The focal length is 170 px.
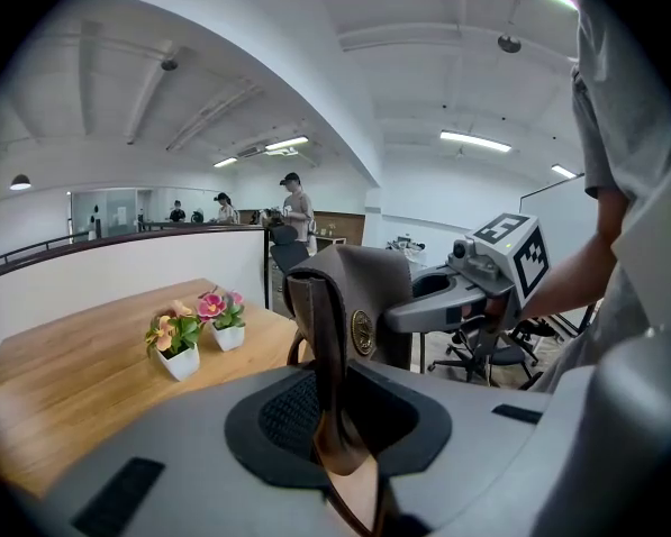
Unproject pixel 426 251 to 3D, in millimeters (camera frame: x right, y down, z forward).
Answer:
(2216, -434, 3853)

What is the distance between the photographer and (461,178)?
320.3 cm

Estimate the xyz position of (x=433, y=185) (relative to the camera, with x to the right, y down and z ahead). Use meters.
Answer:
(2.315, -1.969, 3.504)

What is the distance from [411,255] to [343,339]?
142.02 inches

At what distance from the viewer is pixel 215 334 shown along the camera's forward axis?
326 millimetres

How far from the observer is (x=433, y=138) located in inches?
115.36

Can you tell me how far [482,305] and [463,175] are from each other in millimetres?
4723

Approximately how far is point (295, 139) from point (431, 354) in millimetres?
4553

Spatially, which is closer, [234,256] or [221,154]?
[234,256]

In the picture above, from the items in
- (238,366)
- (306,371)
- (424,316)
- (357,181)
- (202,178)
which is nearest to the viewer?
(306,371)

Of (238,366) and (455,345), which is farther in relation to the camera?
(455,345)

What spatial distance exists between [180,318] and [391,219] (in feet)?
14.41

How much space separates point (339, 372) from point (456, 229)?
455.2 centimetres

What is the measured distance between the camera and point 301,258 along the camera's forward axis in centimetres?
134.5

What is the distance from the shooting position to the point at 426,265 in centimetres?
380.8

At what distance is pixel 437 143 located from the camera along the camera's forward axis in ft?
9.79

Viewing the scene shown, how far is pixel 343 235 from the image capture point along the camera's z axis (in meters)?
4.66

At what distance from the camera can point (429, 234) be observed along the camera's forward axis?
376.5 cm

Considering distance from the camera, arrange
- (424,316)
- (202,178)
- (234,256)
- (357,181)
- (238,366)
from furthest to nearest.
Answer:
(202,178) > (357,181) > (234,256) > (238,366) > (424,316)

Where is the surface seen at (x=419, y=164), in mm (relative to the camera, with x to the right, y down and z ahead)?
(2033, -2517, 3513)

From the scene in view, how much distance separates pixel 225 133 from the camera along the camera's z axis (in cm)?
353.5

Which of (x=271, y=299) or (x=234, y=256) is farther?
(x=271, y=299)

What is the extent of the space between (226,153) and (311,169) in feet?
10.59
